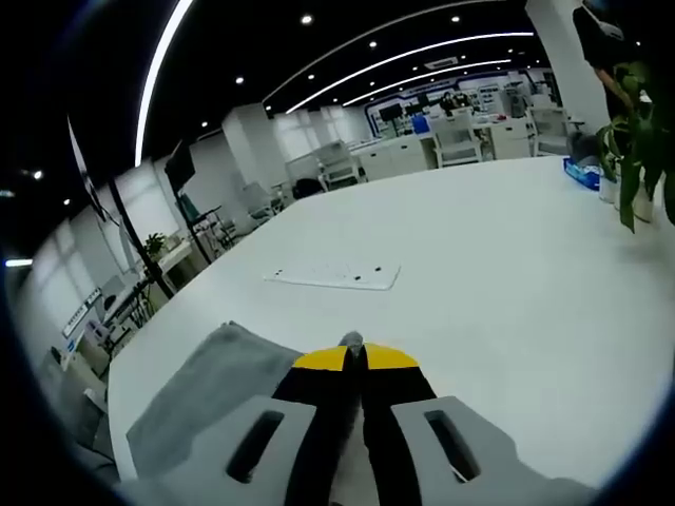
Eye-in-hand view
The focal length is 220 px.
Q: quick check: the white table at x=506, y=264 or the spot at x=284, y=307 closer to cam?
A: the white table at x=506, y=264
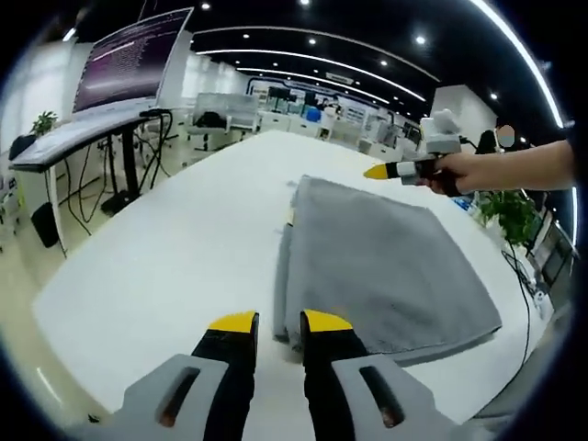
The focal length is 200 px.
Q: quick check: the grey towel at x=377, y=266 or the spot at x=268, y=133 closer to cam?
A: the grey towel at x=377, y=266
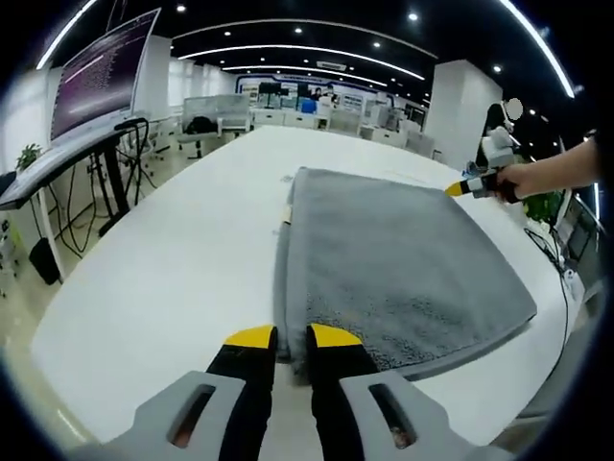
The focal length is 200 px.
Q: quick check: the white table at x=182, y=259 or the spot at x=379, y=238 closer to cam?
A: the white table at x=182, y=259
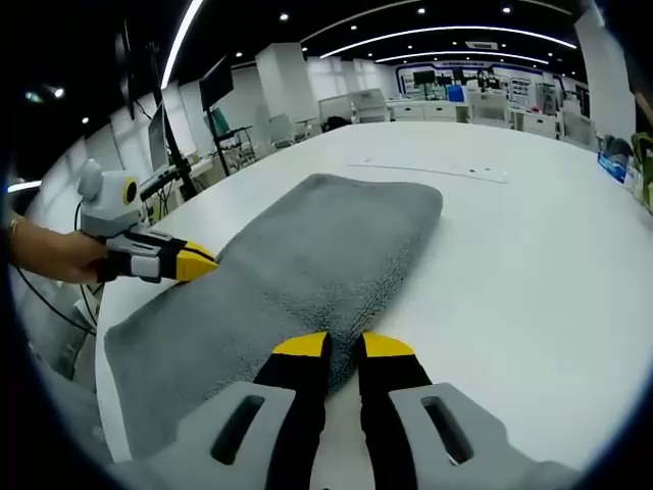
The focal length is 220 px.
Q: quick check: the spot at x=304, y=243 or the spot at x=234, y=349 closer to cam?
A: the spot at x=234, y=349
